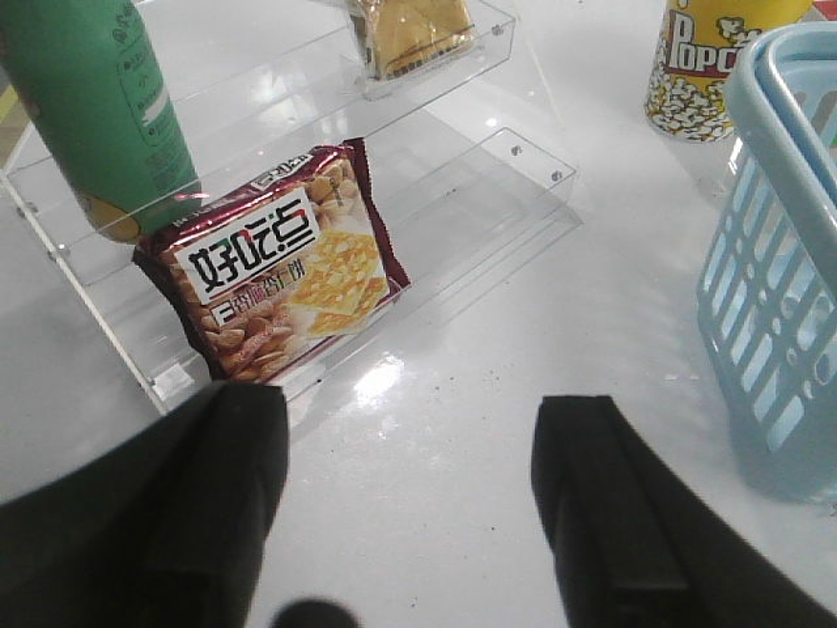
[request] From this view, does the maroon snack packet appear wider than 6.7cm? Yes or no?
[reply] Yes
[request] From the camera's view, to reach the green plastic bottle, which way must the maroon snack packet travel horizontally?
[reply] left
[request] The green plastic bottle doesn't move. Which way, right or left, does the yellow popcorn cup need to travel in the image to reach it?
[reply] left
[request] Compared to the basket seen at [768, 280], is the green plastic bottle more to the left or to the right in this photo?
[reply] left
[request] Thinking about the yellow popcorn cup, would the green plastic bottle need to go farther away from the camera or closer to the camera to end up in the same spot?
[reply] farther
